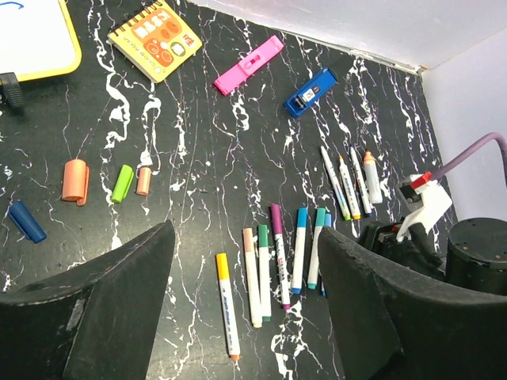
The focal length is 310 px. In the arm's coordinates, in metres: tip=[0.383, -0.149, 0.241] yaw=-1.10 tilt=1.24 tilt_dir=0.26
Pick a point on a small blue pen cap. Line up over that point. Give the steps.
Small blue pen cap: pixel (25, 222)
Where the gripper would land: (137, 263)
Offset right in the image ≈ -0.107 m
Offset up in the image ≈ 0.032 m
Image right, in the arm's axes = (cos(yaw), sin(yaw)) = (cos(-1.10), sin(-1.10)) = (0.454, -0.891)
Image up, in the arm's axes = (-sin(yaw), cos(yaw)) = (0.891, 0.454)
Move = offset right × image right + offset up × image up = -0.107 × (0.454, -0.891) + 0.032 × (0.891, 0.454) = (-0.020, 0.110) m
Goal = tip + move = (0.383, -0.149) + (-0.020, 0.110) = (0.363, -0.039) m
Length of the move = √((-0.020)² + 0.110²) = 0.112 m
Lined up before moving (within 0.02 m)? 0.112 ≥ 0.02, so no
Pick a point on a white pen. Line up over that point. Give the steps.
White pen: pixel (360, 178)
Where the gripper would land: (137, 263)
Offset right in the image ≈ 0.356 m
Offset up in the image ≈ 0.162 m
Image right, in the arm's axes = (cos(yaw), sin(yaw)) = (cos(-1.10), sin(-1.10)) = (0.454, -0.891)
Image up, in the arm's axes = (-sin(yaw), cos(yaw)) = (0.891, 0.454)
Move = offset right × image right + offset up × image up = 0.356 × (0.454, -0.891) + 0.162 × (0.891, 0.454) = (0.306, -0.244) m
Goal = tip + move = (0.383, -0.149) + (0.306, -0.244) = (0.689, -0.393) m
Length of the move = √(0.306² + (-0.244)²) = 0.391 m
Lined up before moving (within 0.02 m)? 0.391 ≥ 0.02, so no
